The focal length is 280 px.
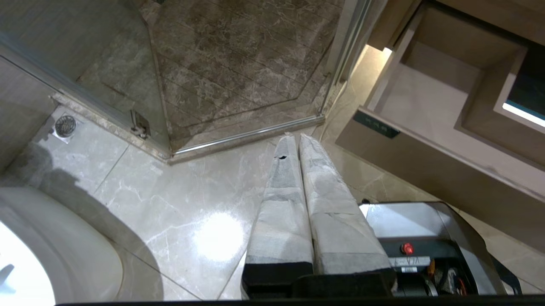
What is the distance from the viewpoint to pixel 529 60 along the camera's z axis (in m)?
0.690

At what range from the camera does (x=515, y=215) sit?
595 millimetres

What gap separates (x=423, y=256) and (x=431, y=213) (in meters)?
0.105

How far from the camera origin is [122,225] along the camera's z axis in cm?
86.3

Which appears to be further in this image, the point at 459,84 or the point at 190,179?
the point at 190,179

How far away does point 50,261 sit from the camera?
59.5 cm

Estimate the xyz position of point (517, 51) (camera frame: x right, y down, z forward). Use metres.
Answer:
(0.567, -0.242, 0.639)

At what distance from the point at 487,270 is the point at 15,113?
1374mm

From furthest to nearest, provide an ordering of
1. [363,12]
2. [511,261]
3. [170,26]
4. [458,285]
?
[170,26]
[511,261]
[458,285]
[363,12]

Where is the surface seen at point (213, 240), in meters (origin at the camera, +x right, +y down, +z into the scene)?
(-0.179, 0.258, 0.854)

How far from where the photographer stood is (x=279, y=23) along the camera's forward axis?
3.363ft

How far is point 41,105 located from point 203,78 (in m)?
0.531

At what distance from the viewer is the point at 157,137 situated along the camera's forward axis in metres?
0.803

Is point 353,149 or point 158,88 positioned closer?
point 353,149

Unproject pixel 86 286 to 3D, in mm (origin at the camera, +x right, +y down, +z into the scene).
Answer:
(-451, 319, 677)

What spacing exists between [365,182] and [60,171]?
0.993 metres

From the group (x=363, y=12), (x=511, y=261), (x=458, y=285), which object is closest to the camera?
(x=363, y=12)

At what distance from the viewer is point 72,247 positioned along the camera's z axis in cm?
71.4

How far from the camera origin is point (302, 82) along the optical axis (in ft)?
3.175

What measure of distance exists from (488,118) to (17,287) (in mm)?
1173

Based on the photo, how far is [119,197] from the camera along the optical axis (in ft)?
2.895

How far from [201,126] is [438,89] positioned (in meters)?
0.713

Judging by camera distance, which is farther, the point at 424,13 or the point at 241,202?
the point at 241,202
